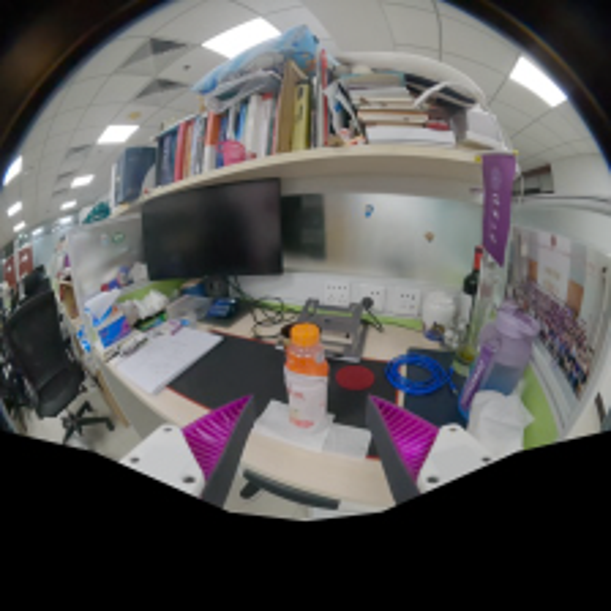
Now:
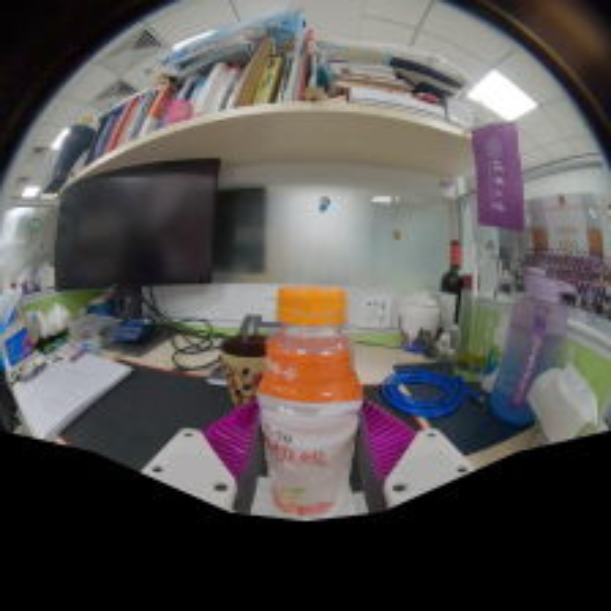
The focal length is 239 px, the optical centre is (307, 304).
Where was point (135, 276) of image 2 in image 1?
[222, 269]
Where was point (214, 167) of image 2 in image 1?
[275, 185]
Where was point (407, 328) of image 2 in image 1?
[426, 320]
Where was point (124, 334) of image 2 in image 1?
[214, 311]
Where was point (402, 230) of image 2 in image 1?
[434, 233]
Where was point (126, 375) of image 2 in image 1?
[219, 342]
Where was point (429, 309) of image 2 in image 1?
[445, 306]
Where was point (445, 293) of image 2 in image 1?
[465, 293]
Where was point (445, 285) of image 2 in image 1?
[467, 285]
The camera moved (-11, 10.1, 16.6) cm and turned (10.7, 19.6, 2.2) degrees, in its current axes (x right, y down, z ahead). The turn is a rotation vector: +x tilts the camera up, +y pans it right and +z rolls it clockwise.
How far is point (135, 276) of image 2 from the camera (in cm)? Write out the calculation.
Same point in image 1: (222, 269)
Lens distortion: too large to triangulate
Estimated depth ≈ 48.5 cm
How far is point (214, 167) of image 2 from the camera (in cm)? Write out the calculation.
Same point in image 1: (275, 185)
Lens distortion: too large to triangulate
Estimated depth ≈ 48.1 cm
